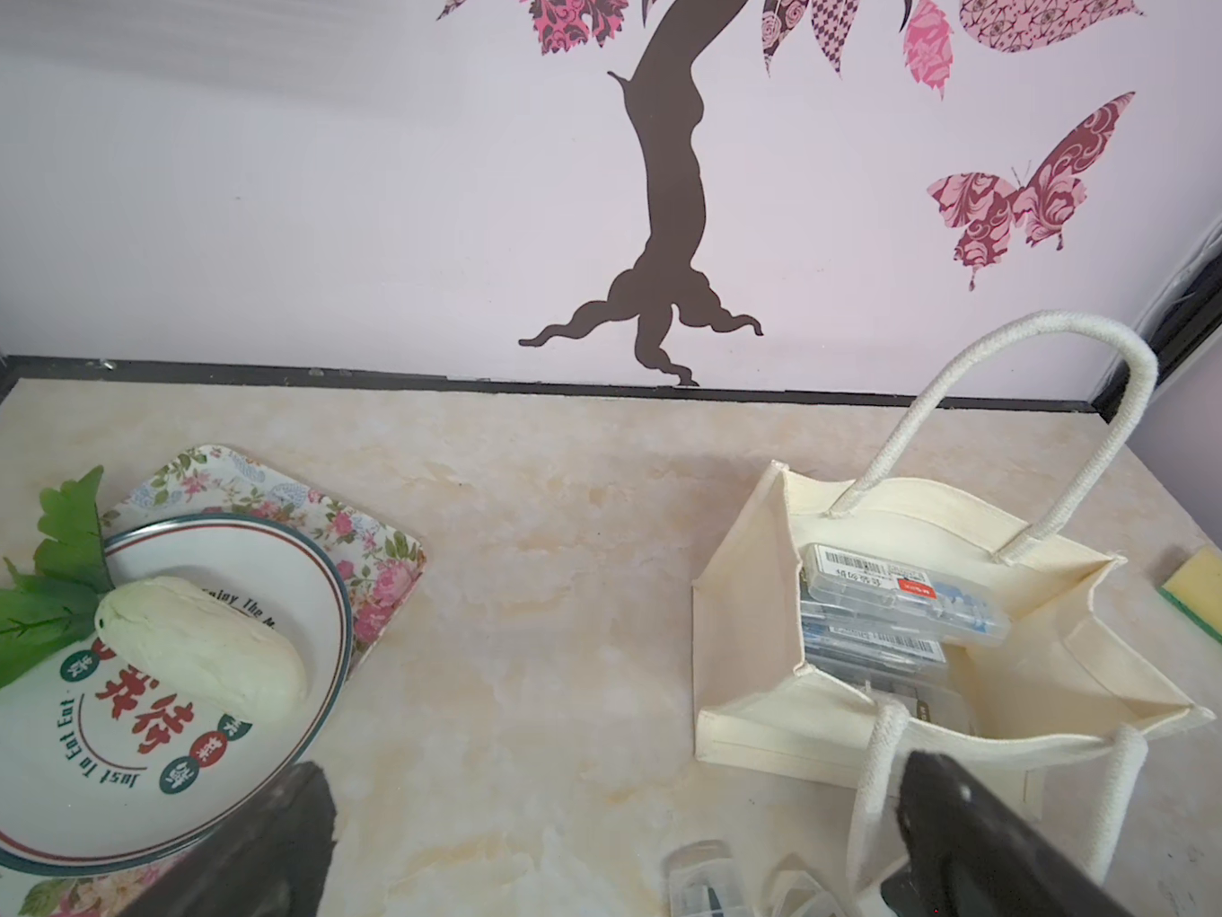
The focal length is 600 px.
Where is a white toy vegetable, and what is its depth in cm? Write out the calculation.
Pixel: (216, 655)
Opposite edges: (107, 593), (300, 703)
Size in the image = √((300 − 107)² + (703 − 593)²) = 222 px
True size ≈ 12.5 cm
Depth = focal length × true size / size in the image = 600 × 12.5 / 222 = 33.8 cm
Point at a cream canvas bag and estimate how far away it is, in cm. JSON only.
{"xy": [1066, 681], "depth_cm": 35.1}
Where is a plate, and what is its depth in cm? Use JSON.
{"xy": [91, 767], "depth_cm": 32.2}
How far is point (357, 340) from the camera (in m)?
0.56
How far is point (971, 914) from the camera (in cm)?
8.0
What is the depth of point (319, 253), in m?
0.50
